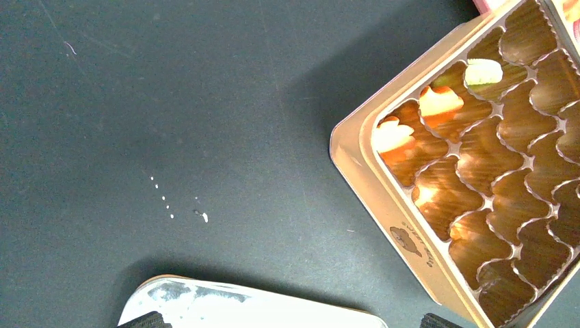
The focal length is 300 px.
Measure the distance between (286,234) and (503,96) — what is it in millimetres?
178

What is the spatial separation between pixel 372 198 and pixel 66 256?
7.56 inches

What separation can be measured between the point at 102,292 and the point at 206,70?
0.150 meters

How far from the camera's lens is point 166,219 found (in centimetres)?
18.6

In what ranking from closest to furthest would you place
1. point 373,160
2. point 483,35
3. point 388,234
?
point 373,160 → point 483,35 → point 388,234

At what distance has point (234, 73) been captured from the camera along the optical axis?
19.8 cm

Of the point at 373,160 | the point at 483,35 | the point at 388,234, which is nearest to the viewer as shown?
the point at 373,160

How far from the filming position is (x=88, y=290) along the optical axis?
0.174 meters

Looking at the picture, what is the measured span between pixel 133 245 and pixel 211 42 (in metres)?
0.138

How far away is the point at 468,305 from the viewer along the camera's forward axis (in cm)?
19.3

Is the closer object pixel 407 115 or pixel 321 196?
pixel 407 115

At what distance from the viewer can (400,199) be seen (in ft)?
0.562

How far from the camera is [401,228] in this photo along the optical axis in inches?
7.87

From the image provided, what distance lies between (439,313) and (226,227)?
19.3 cm

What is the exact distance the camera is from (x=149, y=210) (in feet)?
0.602

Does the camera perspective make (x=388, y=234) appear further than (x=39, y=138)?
Yes

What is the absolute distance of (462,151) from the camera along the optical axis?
0.740 feet

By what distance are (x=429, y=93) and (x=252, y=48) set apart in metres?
0.121

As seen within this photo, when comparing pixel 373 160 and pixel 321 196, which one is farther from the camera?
pixel 321 196

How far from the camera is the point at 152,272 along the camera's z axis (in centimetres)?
18.4

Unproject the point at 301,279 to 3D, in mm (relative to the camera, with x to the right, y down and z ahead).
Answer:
(6, 81, 212)

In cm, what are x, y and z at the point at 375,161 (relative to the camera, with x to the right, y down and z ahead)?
(4.7, -0.3, 16.6)

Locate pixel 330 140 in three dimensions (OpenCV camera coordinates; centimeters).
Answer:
(2.7, -1.9, 21.7)
